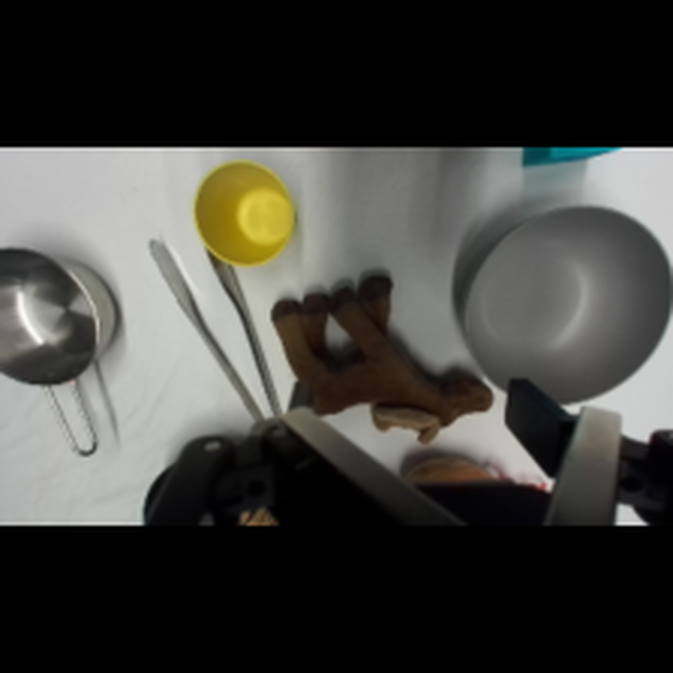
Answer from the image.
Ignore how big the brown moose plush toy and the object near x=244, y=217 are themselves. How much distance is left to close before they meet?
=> Approx. 4.3 cm.
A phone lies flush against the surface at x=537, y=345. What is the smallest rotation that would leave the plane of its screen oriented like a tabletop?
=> Approx. 9 deg.
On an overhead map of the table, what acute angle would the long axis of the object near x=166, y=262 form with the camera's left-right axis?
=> Approx. 64 deg.
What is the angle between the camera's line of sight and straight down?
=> Approx. 14 deg.
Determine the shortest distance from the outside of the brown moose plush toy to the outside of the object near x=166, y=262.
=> Approx. 6.8 cm.
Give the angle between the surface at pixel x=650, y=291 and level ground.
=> Approx. 63 deg.
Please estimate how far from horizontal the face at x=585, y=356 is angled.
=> Approx. 47 deg.
